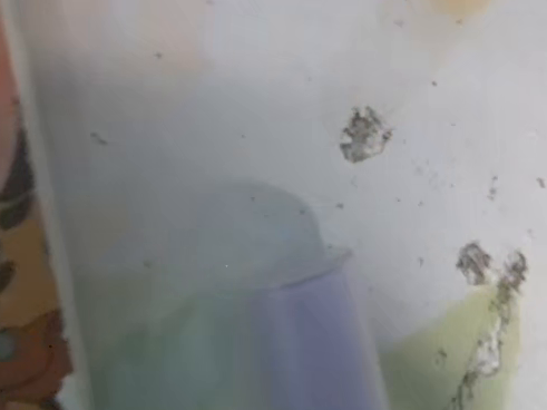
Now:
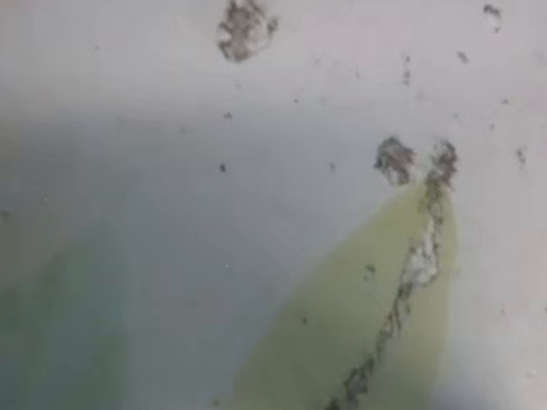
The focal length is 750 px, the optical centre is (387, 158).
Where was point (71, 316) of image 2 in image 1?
[188, 360]
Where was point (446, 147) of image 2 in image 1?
[518, 257]
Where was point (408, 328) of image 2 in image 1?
out of view
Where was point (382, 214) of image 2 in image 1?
[458, 308]
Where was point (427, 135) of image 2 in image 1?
[503, 244]
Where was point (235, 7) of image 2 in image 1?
[358, 116]
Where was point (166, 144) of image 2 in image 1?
[287, 223]
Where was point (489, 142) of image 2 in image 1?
out of view
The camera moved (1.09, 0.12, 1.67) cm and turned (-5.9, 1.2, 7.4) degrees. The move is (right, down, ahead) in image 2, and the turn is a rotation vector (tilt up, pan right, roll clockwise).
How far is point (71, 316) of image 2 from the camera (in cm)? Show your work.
Same point in image 1: (188, 360)
Lens distortion: small, but non-square pixels can throw off triangulation
Depth by eye ≈ 9.1 cm
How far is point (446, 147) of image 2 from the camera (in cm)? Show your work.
Same point in image 1: (518, 257)
Lens distortion: small, but non-square pixels can throw off triangulation
Depth by eye ≈ 10.1 cm
